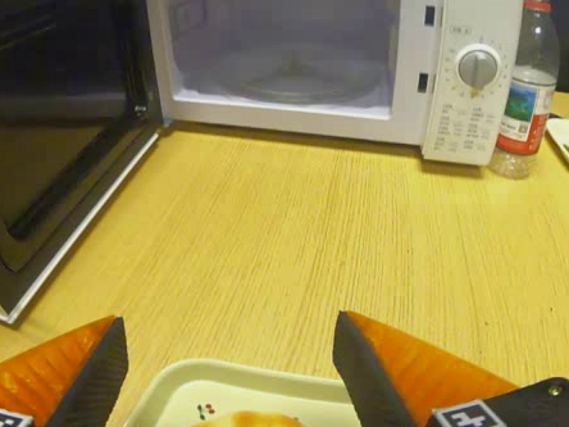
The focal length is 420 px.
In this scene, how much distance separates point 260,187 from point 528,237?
10.06 inches

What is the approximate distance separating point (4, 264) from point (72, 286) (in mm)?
66

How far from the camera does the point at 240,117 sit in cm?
45.3

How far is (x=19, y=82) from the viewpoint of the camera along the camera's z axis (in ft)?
0.73

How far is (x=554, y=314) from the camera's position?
26.5 cm

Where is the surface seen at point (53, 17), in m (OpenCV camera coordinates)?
(-0.164, -0.158, 0.236)

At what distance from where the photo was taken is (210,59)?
1.472 ft

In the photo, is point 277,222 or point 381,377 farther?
point 277,222

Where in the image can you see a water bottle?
(529, 86)

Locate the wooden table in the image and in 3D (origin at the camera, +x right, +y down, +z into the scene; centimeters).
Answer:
(324, 244), at (3.3, 2.9, 33.6)

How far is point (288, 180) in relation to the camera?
1.314 ft

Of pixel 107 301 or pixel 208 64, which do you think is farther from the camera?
pixel 208 64

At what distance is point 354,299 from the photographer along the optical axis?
0.29 meters

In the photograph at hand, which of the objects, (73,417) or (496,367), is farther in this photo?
(496,367)

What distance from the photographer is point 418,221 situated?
35.7cm

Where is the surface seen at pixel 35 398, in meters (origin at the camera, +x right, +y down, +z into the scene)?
(-0.060, 0.057, 0.083)

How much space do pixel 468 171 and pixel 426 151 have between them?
0.06 metres

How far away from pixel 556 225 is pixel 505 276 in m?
0.10

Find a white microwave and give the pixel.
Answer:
(450,54)

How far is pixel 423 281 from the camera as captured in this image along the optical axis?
305 millimetres
